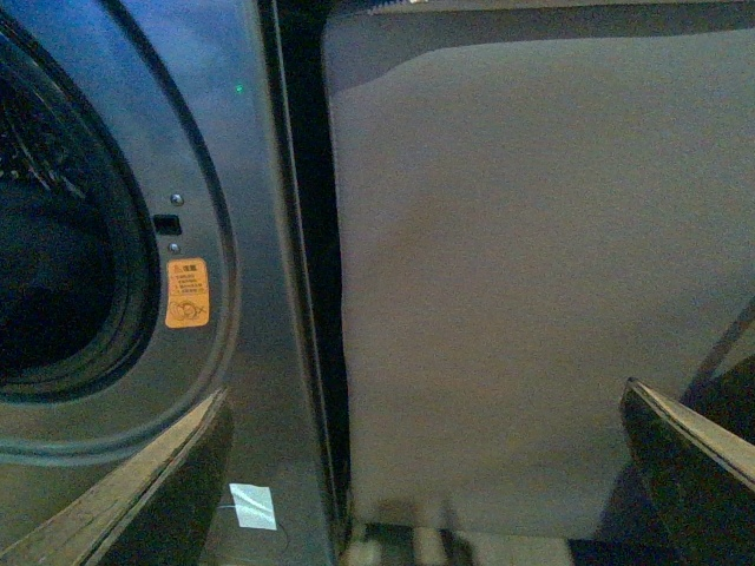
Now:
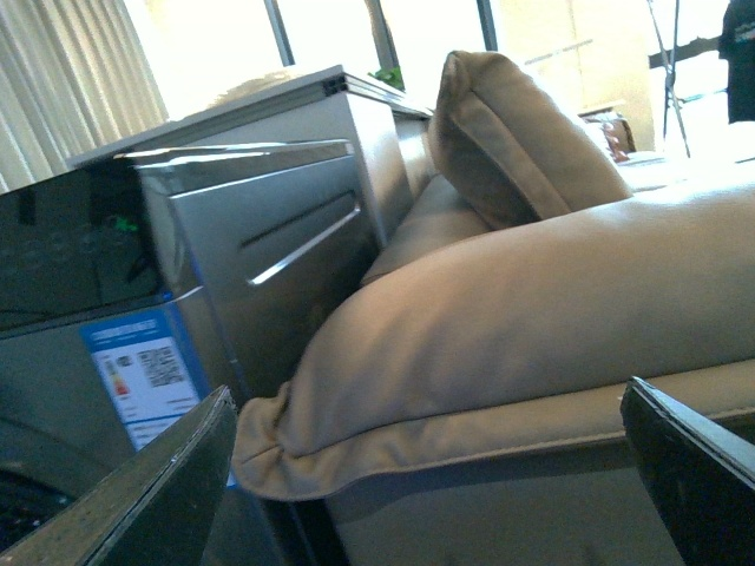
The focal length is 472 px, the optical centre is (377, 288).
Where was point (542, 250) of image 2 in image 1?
out of view
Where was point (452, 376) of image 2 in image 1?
out of view
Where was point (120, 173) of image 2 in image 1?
out of view
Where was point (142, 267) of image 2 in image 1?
out of view
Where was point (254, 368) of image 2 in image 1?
out of view
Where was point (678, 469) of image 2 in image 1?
on the gripper
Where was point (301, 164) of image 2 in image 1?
out of view
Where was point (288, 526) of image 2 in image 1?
[274, 83]
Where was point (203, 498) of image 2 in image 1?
on the gripper
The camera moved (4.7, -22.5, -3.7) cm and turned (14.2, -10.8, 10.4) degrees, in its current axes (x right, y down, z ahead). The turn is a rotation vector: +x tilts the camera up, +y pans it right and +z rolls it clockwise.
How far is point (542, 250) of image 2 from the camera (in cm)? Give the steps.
Same point in image 1: out of view, so can't triangulate
Depth by eye: about 31.2 cm
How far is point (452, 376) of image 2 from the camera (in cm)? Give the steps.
Same point in image 1: out of view, so can't triangulate
Depth by eye: about 29.0 cm
